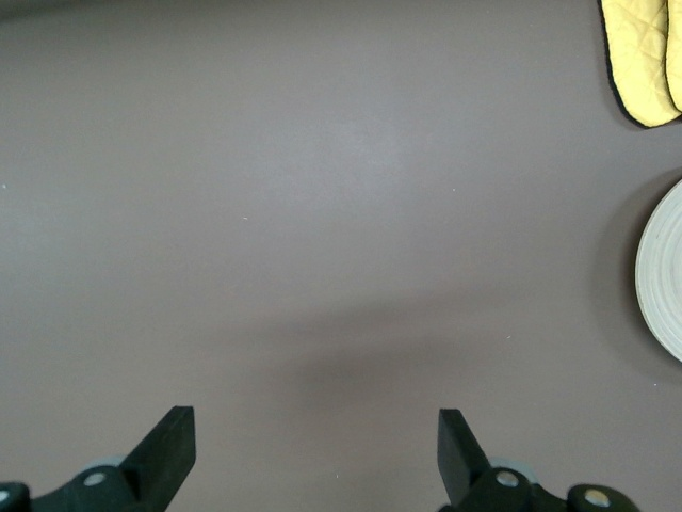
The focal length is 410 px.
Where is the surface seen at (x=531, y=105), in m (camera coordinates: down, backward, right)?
(-0.199, -0.526, 0.240)

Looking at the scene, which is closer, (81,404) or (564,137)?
(564,137)

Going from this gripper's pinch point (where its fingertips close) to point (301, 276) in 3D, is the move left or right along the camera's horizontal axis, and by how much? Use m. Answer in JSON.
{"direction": "left", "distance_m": 0.048}

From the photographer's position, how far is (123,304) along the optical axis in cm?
56.7

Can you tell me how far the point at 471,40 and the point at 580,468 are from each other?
1.953 feet

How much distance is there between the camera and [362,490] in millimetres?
582

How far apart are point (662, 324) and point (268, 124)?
0.569m

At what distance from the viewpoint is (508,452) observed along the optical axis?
0.571m

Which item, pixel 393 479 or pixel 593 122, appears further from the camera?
pixel 393 479

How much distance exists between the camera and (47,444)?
591 mm

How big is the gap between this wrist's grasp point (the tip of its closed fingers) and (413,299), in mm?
402

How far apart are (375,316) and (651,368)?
38.0cm

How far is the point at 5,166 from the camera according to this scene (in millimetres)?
553

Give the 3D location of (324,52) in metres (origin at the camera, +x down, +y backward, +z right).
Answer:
(-0.266, -0.526, -0.025)

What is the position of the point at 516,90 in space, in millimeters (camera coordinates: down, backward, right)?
(-218, -524, 220)

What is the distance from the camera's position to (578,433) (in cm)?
56.5

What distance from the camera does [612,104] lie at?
522 mm

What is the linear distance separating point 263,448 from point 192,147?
0.425 m

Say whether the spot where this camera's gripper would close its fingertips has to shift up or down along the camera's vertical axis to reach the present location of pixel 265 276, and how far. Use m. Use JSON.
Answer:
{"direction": "up", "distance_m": 0.041}

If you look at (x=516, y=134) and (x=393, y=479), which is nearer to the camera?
(x=516, y=134)

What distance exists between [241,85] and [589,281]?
52.5 cm

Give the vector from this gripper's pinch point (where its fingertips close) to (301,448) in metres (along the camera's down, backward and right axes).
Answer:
(0.202, -0.415, -0.051)

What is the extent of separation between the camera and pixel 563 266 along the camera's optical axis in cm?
54.4

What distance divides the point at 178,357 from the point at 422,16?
55.5 cm

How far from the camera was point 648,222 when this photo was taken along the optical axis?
53.4cm
